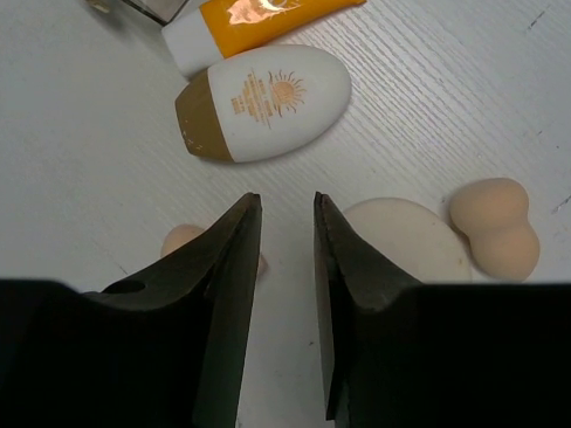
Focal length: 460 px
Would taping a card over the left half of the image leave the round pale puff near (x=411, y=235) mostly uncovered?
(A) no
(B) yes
B
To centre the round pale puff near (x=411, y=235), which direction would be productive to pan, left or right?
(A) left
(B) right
B
